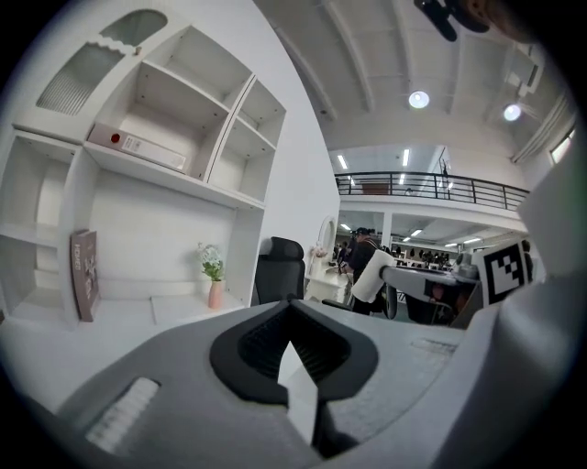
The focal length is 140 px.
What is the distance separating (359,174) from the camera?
4.060 m

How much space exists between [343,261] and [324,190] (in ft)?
3.410

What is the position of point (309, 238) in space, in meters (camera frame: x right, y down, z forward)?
(0.214, 0.064, 1.598)

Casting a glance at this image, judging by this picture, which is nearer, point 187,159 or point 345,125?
point 187,159

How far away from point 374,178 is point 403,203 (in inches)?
49.26

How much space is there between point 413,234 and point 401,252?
1.610 meters

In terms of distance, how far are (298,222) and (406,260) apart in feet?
13.362

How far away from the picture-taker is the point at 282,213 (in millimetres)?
1129

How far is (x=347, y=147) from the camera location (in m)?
4.340

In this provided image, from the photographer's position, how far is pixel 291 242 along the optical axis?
1.120 meters

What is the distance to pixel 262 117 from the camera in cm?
73.5

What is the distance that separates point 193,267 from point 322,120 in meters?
5.926

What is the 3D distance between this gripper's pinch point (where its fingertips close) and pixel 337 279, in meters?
1.682

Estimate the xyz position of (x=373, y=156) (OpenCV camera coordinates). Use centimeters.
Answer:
(338.1, -316.2, 476.4)

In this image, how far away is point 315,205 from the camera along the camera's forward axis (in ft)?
5.354

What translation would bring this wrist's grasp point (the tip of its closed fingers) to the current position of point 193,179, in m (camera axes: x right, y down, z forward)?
(-0.323, -0.229, 0.270)

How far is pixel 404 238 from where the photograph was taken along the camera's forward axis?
15.096ft

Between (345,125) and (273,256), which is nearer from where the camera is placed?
(273,256)

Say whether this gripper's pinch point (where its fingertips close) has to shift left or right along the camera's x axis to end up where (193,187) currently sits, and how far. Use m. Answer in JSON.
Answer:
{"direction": "left", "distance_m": 0.362}

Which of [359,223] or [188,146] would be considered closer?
[188,146]

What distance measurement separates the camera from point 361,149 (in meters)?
4.553

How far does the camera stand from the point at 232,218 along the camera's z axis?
770 mm

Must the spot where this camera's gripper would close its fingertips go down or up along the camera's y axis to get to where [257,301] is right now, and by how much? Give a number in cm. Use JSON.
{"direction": "down", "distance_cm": 40.5}

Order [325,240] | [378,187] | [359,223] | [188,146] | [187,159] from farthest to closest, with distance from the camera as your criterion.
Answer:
[359,223] > [378,187] > [325,240] > [188,146] > [187,159]

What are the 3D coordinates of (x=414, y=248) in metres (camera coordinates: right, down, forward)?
(3.785, 0.481, 3.440)

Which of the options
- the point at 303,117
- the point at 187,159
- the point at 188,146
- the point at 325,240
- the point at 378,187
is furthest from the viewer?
the point at 378,187

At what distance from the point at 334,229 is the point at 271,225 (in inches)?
57.04
